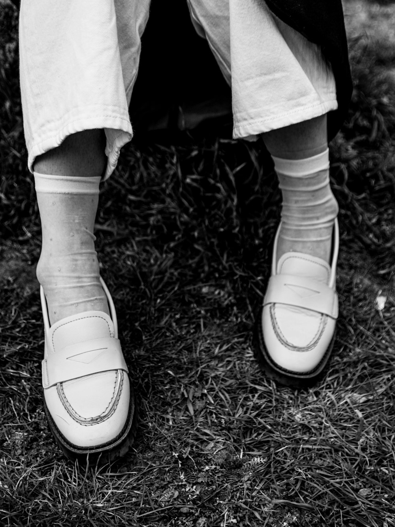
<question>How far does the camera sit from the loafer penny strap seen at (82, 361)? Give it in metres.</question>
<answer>It's about 0.952 m away.</answer>
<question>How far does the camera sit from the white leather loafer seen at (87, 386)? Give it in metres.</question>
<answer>It's about 0.943 m away.</answer>
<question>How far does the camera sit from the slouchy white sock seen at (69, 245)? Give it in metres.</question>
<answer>It's about 0.963 m away.</answer>
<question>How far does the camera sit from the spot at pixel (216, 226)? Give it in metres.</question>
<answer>It's about 1.251 m away.</answer>
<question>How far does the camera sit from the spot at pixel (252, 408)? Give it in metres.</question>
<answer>It's about 1.024 m away.</answer>
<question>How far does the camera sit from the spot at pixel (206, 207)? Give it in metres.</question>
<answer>It's about 1.272 m away.</answer>
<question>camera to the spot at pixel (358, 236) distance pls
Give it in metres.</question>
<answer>The camera is 1.265 m from the spot at pixel (358, 236).</answer>
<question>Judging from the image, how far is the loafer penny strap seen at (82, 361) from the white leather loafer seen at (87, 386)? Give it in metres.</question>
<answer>About 0.031 m.</answer>
